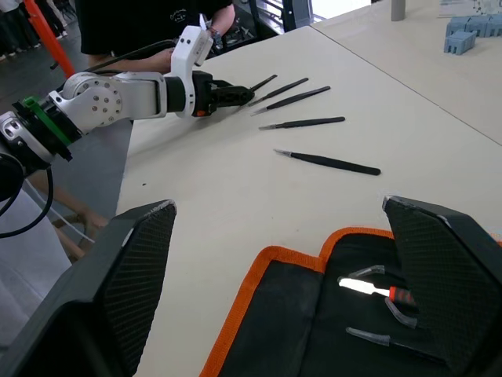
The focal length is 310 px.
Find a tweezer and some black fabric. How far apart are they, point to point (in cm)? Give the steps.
Tweezer: pixel (299, 97), depth: about 43.5 cm
Black fabric: pixel (269, 345), depth: about 20.2 cm
Gap in the image plane: about 23.8 cm
Depth gap = 43.5 - 20.2 = 23.3 cm
Distance = sqrt(gap in the image plane^2 + depth gap^2) = sqrt(23.8^2 + 23.3^2) = 33.3 cm
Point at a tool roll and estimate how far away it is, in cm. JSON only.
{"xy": [292, 313], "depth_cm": 21.2}
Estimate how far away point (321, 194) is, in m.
0.30
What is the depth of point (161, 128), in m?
0.49
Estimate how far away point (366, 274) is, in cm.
22.1
